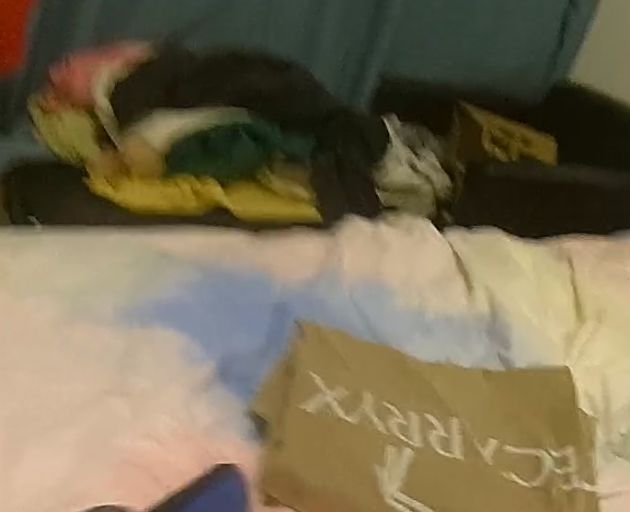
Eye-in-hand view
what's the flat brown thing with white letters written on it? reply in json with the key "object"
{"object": "brown paper bag or piece of cardboard"}
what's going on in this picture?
a brown item with white lettering lies on a pastel bedcover, with a messy pile of clothes behind it.
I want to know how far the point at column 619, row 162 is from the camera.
About 67.6 in from the camera.
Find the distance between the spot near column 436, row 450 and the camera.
Roughly 21.2 in.
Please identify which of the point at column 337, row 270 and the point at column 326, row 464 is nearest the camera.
That would be the point at column 326, row 464.
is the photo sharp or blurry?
pretty blurry
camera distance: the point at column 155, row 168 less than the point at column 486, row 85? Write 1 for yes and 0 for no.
1
